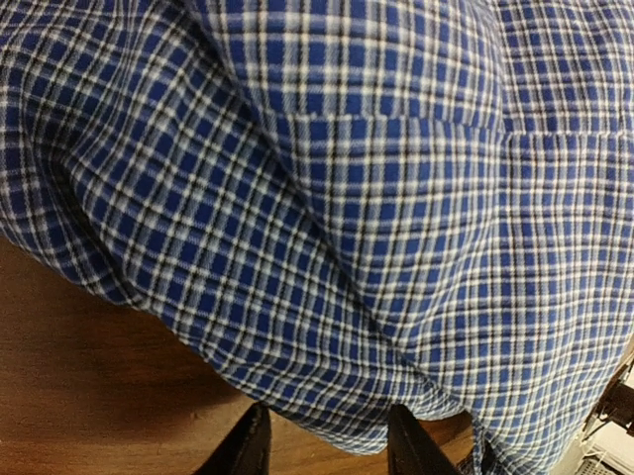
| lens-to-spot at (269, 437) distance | 72 millimetres |
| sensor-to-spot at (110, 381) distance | 82 millimetres |
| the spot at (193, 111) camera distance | 61 millimetres |
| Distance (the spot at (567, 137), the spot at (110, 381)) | 151 millimetres |
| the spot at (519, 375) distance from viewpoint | 83 millimetres |
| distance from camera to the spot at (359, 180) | 64 millimetres |
